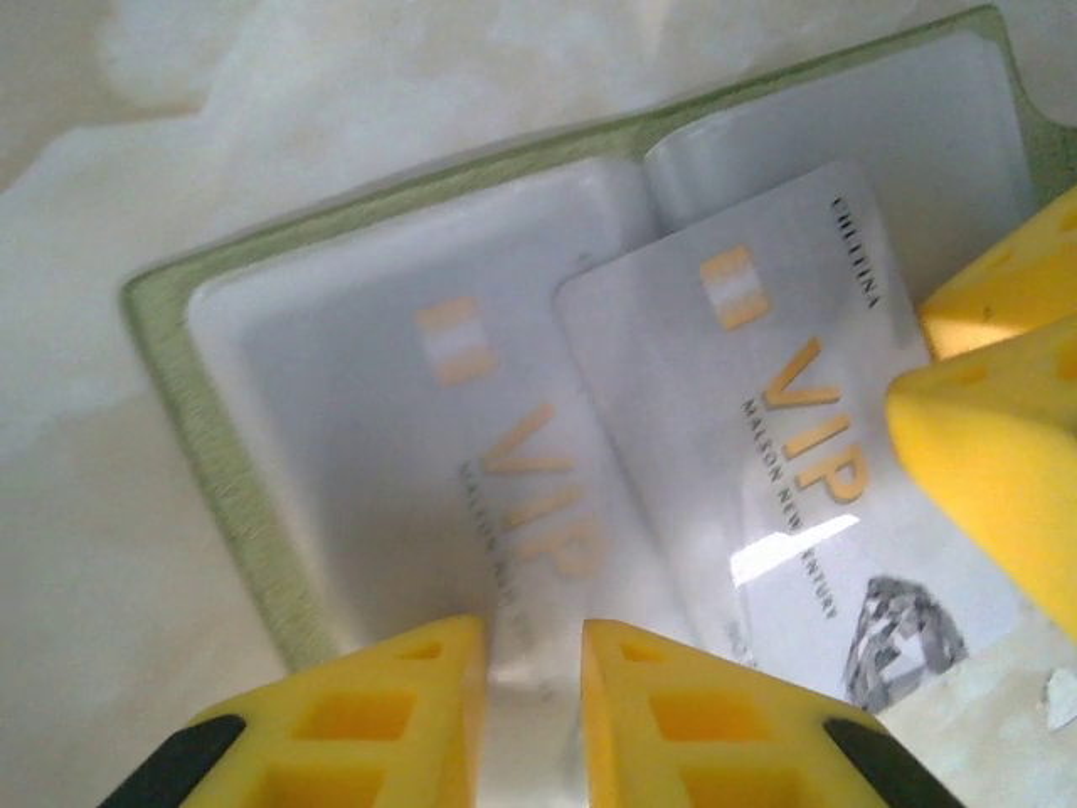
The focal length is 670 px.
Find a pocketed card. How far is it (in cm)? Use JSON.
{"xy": [742, 345], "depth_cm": 10.1}
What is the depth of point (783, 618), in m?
0.104
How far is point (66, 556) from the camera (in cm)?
8.7
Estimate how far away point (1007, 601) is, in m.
0.113
